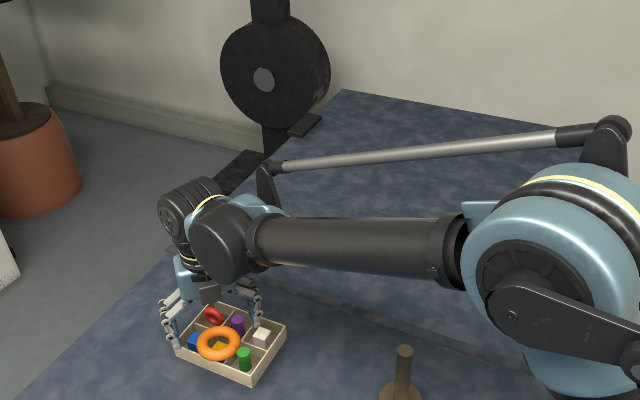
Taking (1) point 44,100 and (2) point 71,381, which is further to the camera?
(1) point 44,100

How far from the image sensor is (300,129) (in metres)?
1.62

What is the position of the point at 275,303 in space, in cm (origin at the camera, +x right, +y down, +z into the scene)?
(-8.7, 20.1, 108.8)

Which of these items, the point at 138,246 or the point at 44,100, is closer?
the point at 138,246

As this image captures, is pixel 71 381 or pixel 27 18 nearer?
pixel 71 381

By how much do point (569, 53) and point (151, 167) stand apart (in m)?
2.00

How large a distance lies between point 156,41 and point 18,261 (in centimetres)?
130.8

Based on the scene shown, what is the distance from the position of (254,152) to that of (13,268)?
120.6 centimetres

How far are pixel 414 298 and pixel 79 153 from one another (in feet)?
8.06

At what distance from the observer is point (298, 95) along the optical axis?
2.24m

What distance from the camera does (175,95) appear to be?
3073 mm

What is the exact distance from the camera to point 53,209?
2.58 metres

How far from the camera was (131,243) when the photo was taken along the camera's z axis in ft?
7.80

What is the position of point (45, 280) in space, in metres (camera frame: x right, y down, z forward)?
(-1.082, 0.317, 2.202)

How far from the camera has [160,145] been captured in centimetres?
305.6

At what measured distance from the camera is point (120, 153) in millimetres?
2995

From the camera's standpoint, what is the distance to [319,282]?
1.13 metres

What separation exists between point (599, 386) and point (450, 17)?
2.02 metres

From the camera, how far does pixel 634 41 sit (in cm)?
195.1

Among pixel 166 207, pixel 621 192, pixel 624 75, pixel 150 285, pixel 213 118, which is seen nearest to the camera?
pixel 621 192

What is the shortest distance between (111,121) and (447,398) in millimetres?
2901

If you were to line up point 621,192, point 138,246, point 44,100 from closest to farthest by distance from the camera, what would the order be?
1. point 621,192
2. point 138,246
3. point 44,100

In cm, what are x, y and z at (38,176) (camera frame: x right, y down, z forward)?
(-124.5, -10.4, 247.2)
